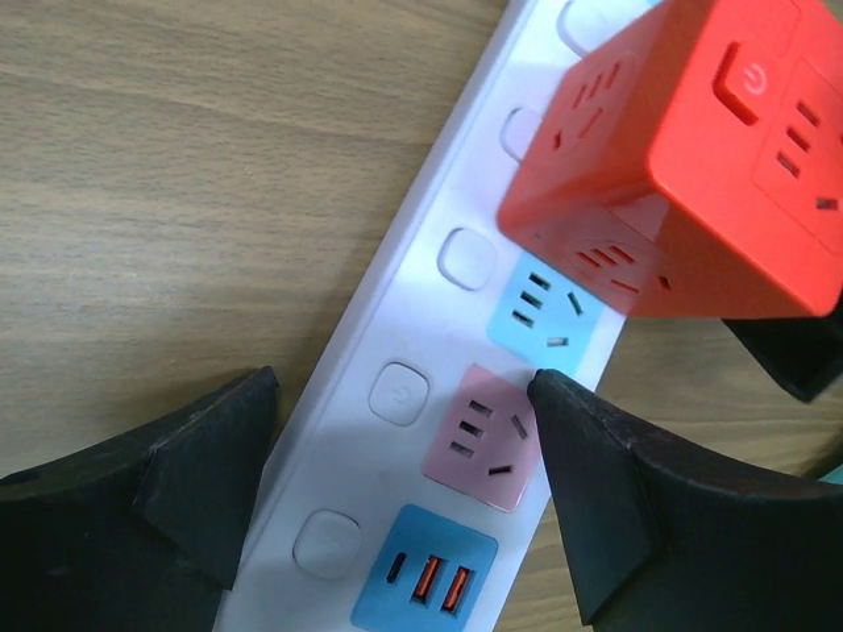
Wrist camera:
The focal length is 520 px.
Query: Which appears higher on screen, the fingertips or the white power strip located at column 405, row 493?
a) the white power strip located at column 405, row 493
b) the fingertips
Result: b
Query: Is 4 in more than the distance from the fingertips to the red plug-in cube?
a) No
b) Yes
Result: b
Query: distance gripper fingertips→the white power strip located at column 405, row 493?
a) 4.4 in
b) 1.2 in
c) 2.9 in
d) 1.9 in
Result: b
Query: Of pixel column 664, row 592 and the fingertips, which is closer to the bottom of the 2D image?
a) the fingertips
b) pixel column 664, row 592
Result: b
